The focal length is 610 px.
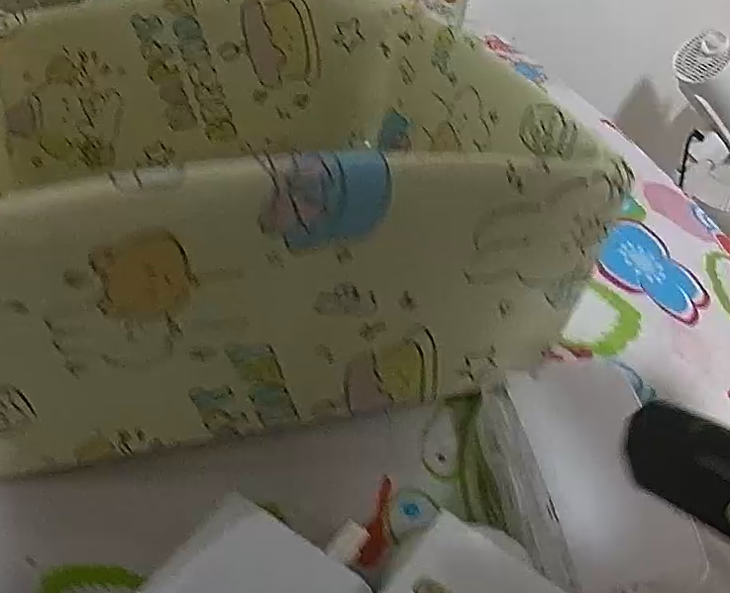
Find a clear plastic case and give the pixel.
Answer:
(588, 487)

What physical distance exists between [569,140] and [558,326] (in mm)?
62

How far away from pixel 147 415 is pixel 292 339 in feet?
0.151

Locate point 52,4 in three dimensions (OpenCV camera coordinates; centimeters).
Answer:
(-25.5, -28.0, 44.9)

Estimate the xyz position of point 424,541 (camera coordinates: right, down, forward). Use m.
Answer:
(0.015, 0.055, 0.132)

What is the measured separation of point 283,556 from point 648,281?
25.2 centimetres

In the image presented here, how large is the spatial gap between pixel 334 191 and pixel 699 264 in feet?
0.981

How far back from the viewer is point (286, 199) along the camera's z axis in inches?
4.81

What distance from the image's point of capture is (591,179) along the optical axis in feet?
0.511

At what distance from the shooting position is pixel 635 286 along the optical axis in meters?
0.296

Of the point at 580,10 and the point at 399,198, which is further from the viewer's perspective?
the point at 580,10

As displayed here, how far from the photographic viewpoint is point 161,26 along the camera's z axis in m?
0.223

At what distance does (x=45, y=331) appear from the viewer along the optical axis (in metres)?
0.121

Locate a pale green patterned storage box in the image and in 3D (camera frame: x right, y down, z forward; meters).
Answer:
(222,269), at (-0.030, -0.006, 0.128)

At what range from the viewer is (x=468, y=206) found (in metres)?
0.142

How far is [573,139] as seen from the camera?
0.178 meters

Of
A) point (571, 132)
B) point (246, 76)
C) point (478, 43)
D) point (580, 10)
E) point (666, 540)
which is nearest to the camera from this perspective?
point (666, 540)

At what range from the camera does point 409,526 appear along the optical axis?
6.90 inches

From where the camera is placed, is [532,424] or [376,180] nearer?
[376,180]
